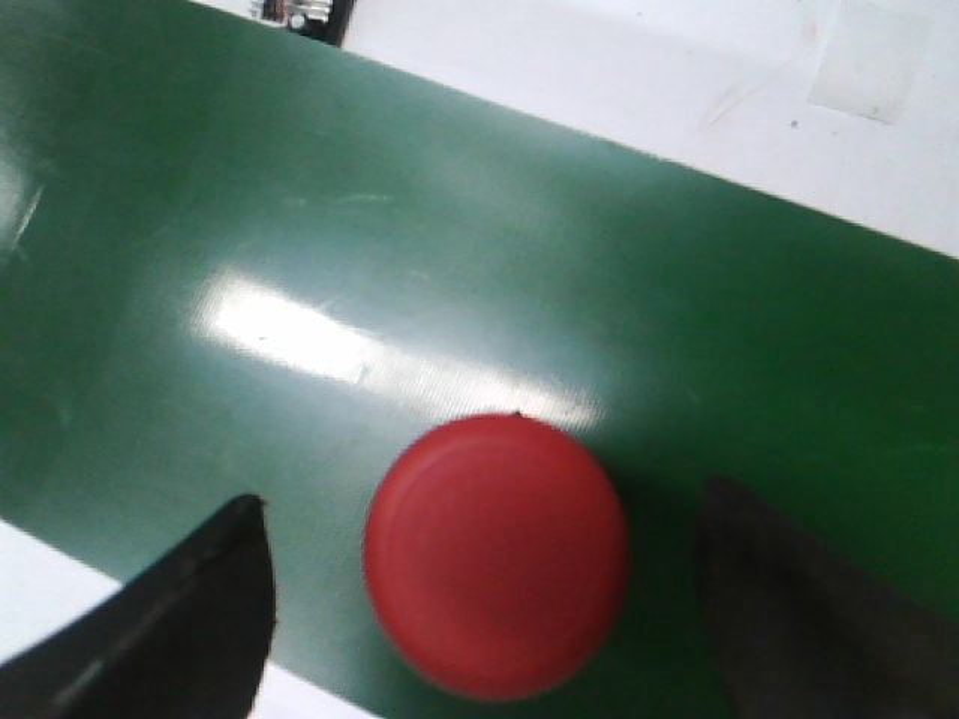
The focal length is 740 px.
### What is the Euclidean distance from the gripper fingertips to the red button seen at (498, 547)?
That's about 0.3 cm.

